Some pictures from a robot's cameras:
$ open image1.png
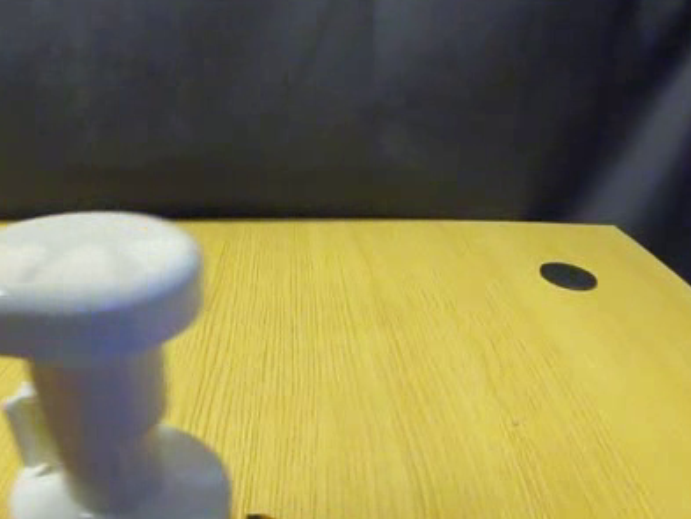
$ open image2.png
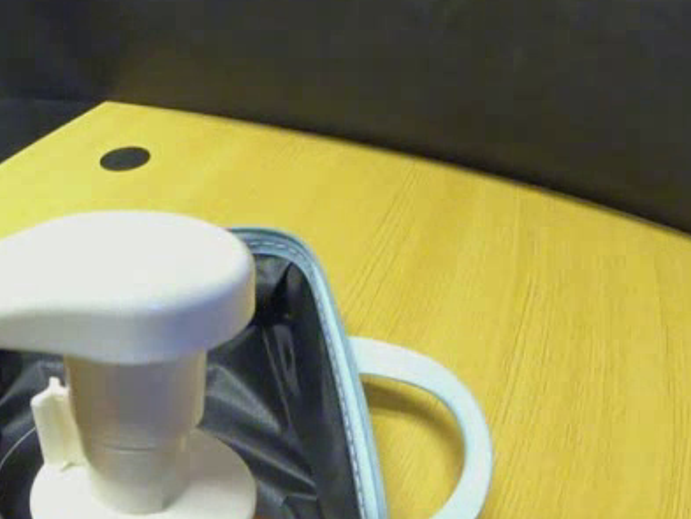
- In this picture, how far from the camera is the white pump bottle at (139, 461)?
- 3.4in
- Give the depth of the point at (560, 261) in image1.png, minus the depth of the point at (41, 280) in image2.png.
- 19.2in
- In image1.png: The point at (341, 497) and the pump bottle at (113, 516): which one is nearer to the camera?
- the pump bottle at (113, 516)
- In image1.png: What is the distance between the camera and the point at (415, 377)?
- 14.1in
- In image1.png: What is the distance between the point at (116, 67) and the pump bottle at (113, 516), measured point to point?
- 20.9in
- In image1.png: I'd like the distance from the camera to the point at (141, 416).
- 3.2in
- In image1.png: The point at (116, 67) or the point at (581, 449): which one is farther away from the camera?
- the point at (116, 67)
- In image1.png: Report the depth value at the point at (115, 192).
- 22.1in
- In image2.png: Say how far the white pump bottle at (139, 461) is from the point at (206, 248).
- 1.7in
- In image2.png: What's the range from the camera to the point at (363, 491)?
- 9.2in
